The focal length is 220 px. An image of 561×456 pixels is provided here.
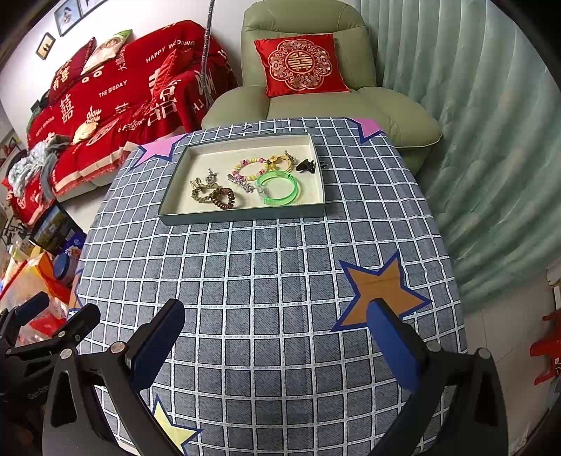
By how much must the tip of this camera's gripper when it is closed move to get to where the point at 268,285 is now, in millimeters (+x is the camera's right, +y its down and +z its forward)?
(-11, 26, 168)

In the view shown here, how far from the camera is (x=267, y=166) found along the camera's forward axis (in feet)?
1.340

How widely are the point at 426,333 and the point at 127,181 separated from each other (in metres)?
0.719

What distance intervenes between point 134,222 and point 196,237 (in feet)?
0.562

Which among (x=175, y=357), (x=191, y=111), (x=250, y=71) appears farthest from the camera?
(x=250, y=71)

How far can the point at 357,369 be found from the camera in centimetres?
22.8

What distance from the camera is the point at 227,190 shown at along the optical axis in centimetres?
37.4

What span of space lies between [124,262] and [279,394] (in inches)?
13.72

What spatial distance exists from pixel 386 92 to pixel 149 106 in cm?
130.1

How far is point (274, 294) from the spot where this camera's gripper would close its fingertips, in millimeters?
166

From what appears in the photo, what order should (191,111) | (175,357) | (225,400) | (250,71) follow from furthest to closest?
1. (250,71)
2. (191,111)
3. (175,357)
4. (225,400)

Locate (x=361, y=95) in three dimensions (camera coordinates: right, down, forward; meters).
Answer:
(0.417, -0.692, 0.808)

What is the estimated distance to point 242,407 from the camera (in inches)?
8.43

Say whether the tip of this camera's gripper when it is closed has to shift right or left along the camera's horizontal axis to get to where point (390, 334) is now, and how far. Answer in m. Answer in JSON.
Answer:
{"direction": "right", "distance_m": 0.049}

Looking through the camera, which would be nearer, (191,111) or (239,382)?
(239,382)

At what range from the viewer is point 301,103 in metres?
0.785

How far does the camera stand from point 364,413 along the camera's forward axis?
19.4 centimetres

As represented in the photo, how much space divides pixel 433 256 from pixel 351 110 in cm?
69.6

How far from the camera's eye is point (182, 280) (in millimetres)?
311

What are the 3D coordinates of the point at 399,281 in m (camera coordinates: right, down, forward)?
(0.186, 0.063, 0.282)

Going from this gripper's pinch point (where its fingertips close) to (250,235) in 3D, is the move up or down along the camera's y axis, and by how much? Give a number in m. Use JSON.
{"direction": "up", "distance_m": 0.044}

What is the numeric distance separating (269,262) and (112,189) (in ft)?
1.600

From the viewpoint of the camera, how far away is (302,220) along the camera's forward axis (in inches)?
13.74

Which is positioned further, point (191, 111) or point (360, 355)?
point (191, 111)

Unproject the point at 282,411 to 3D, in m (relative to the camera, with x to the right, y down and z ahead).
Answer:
(0.009, 0.216, 0.208)

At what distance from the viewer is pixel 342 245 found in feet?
1.050

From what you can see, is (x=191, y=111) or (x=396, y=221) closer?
(x=396, y=221)
